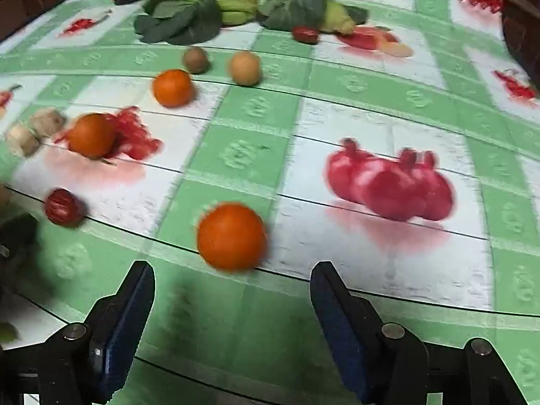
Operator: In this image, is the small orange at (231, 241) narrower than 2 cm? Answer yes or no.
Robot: No
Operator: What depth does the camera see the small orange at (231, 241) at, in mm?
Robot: 137
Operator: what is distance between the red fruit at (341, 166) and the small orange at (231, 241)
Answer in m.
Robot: 0.093
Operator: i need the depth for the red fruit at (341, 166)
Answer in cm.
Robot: 18.8
